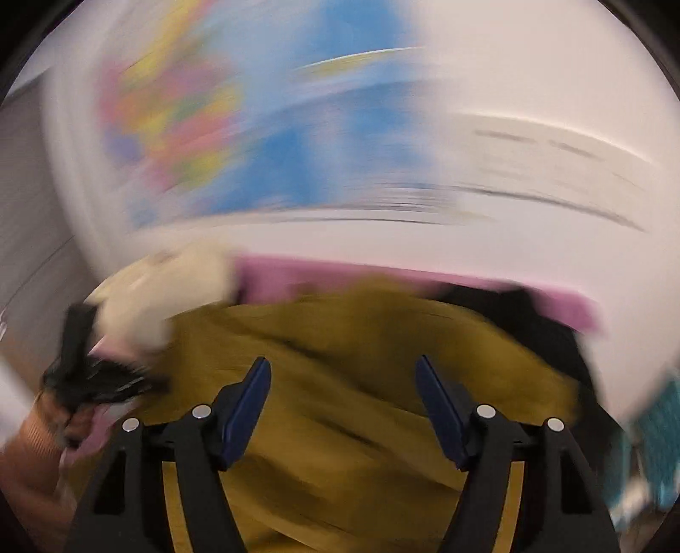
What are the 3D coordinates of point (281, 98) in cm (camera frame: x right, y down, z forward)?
(-8.3, -27.0, 28.3)

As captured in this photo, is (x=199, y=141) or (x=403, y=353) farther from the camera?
(x=199, y=141)

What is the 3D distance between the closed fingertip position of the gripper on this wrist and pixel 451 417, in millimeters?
68

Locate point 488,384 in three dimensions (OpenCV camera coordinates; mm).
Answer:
(133, 83, 200)

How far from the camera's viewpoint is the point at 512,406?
0.591 feet

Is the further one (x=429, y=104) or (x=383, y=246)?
(x=383, y=246)

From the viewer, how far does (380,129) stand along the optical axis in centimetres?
27.0

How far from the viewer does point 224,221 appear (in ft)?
1.593

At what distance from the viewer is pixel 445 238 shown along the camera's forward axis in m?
0.320

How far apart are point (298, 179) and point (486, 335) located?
12.67 inches

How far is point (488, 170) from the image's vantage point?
24.3 centimetres

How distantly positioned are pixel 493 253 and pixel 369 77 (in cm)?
27.0

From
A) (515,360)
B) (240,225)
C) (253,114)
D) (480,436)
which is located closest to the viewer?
(480,436)

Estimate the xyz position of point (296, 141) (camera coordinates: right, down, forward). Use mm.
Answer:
(-64, -213, 322)

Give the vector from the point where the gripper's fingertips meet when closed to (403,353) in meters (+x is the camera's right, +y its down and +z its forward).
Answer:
(0.059, 0.022, 0.117)

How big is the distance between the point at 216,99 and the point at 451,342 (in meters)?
0.492

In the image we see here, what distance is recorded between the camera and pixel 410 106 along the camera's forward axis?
23.7 cm

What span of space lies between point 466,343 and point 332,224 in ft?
0.843

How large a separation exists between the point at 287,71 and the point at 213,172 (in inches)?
9.60

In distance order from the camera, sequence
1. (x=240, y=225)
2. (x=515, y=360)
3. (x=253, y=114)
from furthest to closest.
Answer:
(x=240, y=225), (x=253, y=114), (x=515, y=360)

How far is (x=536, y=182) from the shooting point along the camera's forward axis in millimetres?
220

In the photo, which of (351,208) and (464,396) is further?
(351,208)

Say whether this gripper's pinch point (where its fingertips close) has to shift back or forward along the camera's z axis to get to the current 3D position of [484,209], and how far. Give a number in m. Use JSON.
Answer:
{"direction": "forward", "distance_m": 0.144}

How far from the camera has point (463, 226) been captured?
0.982ft

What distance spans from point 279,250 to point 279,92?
27.7 centimetres

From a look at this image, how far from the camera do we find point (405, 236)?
13.60 inches

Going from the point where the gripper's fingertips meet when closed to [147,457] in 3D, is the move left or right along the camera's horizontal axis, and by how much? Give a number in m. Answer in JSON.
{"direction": "left", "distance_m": 0.057}
